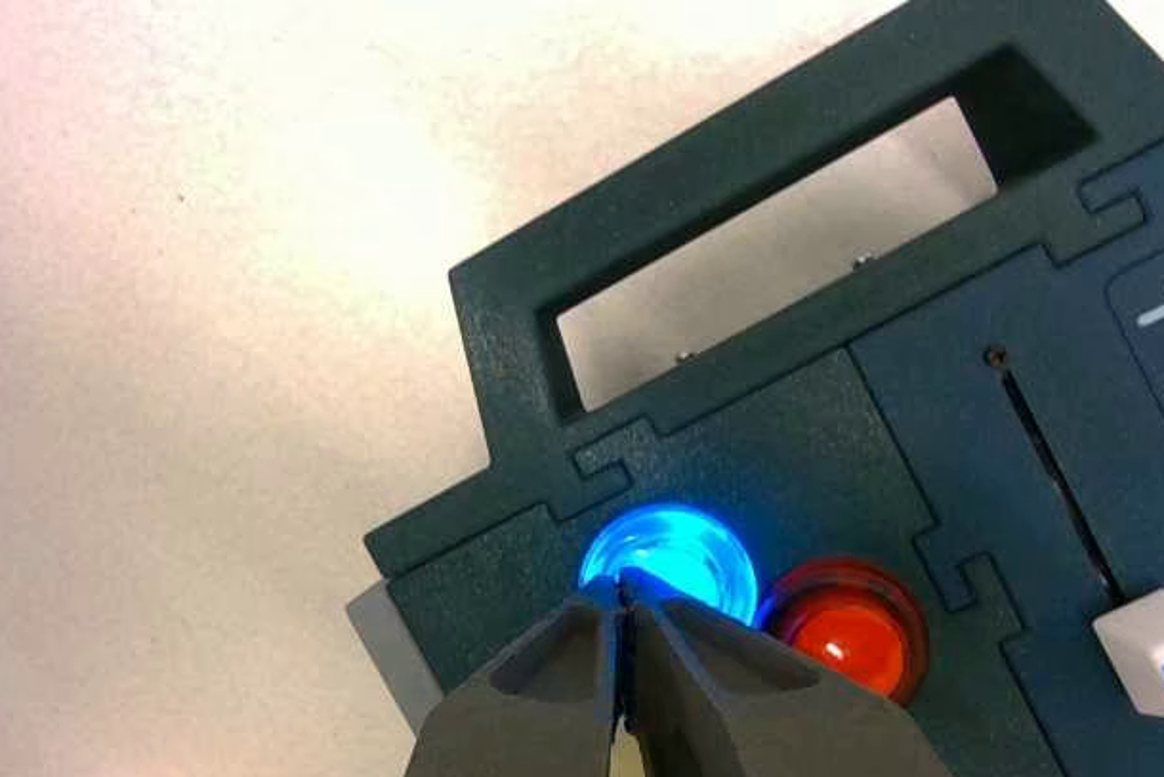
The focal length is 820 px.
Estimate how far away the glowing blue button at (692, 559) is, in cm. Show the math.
True span ≈ 3.0 cm
Endpoints: (595, 537), (757, 574)
Span in the image = sqrt((757 - 595)^2 + (574 - 537)^2) = 166 px
Depth = focal length * true span / span in the image = 820 * 3.0 / 166 = 14.8 cm
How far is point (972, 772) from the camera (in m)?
0.151
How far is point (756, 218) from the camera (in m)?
0.230
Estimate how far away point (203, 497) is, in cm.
25.8
